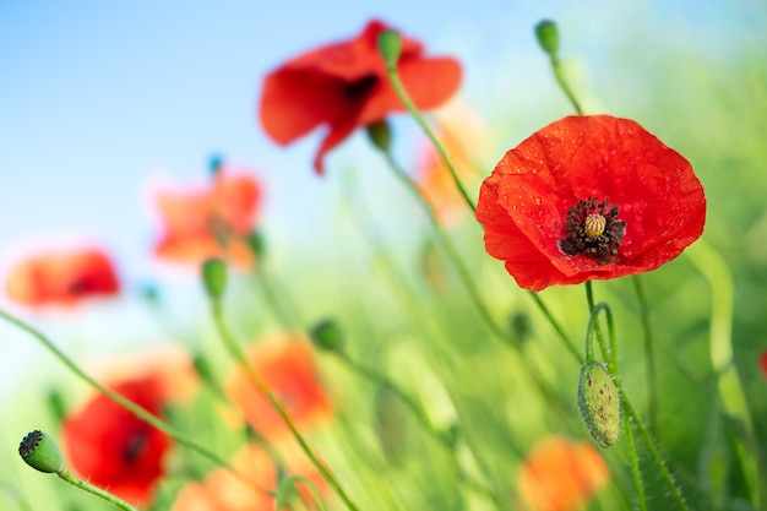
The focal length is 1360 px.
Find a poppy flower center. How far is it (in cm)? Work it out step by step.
Pixel: (593, 230)
Edges: (586, 255), (604, 199)
Size in the image = √((604 - 586)² + (255 - 199)²) = 59 px
True size ≈ 1.5 cm
Depth = focal length · true size / size in the image = 1360 · 1.5 / 59 = 34.6 cm
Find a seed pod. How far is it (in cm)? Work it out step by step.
Pixel: (599, 403)
Edges: (591, 360), (607, 447)
Size in the image = √((607 - 591)² + (447 - 360)²) = 88 px
True size ≈ 2.1 cm
Depth = focal length · true size / size in the image = 1360 · 2.1 / 88 = 32.5 cm
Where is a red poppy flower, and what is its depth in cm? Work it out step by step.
Pixel: (589, 204)
Edges: (477, 218), (702, 189)
Size in the image = √((702 - 477)² + (218 - 189)²) = 227 px
True size ≈ 5.7 cm
Depth = focal length · true size / size in the image = 1360 · 5.7 / 227 = 34.1 cm
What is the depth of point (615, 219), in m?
0.354
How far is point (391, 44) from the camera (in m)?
0.387
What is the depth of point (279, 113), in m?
0.480
